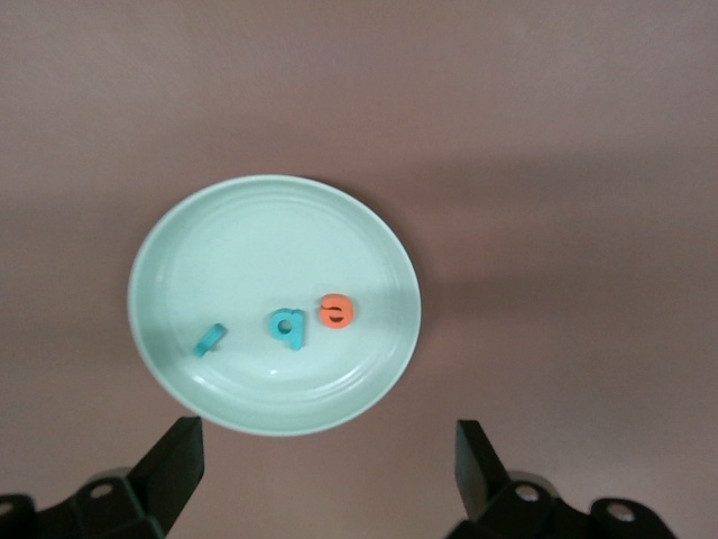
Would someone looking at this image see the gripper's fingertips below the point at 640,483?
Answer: No.
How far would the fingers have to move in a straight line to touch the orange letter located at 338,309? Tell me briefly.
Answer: Straight-line range from the fingertips to the orange letter located at 338,309: 0.161 m.
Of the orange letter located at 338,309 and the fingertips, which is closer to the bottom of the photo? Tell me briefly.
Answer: The fingertips are nearer the bottom of the photo than the orange letter located at 338,309.
